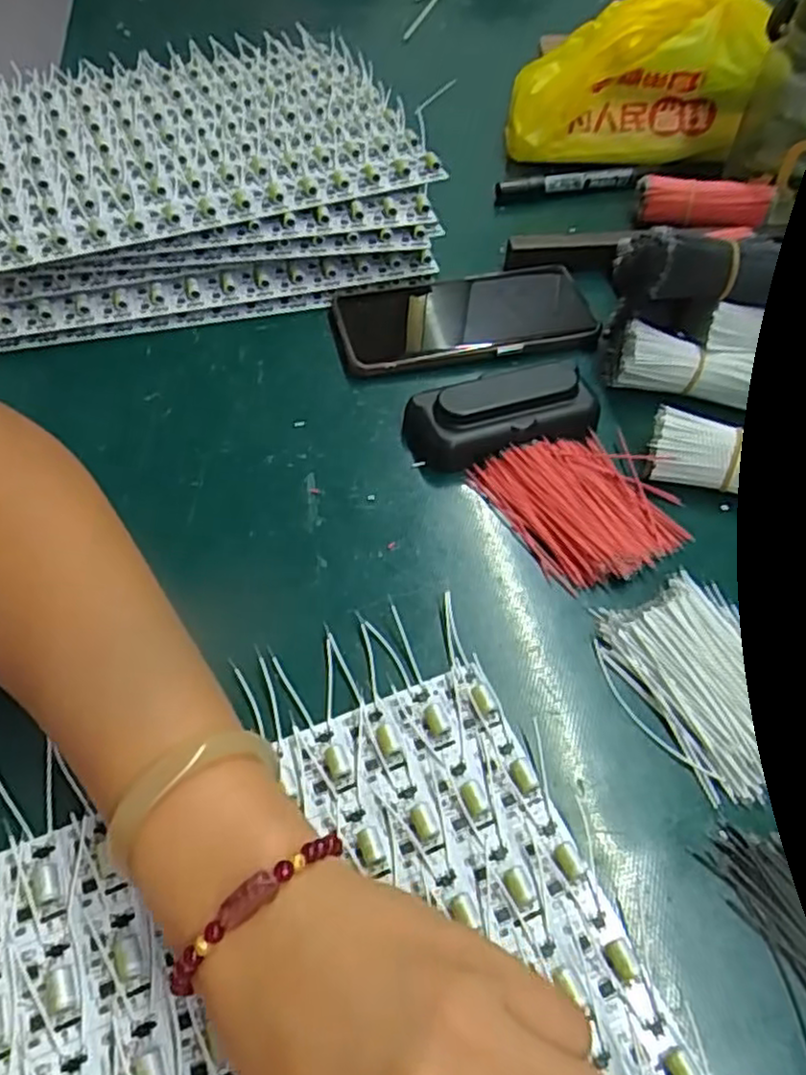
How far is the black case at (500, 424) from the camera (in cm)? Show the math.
Edge pixels: (403, 443), (592, 391)
Physical size: about 11.0 cm
Size in pixels = sqrt((592 - 403)^2 + (443 - 391)^2) = 196 px
Focal length: about 700 px
Distance = focal length * physical size / size in pixels = 700 * 11.0 / 196 = 39.3 cm
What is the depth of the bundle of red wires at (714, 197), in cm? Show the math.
Edge pixels: (638, 199), (771, 207)
Physical size: about 9.5 cm
Size in pixels = sqrt((771 - 638)^2 + (207 - 199)^2) = 133 px
Distance = focal length * physical size / size in pixels = 700 * 9.5 / 133 = 50.0 cm
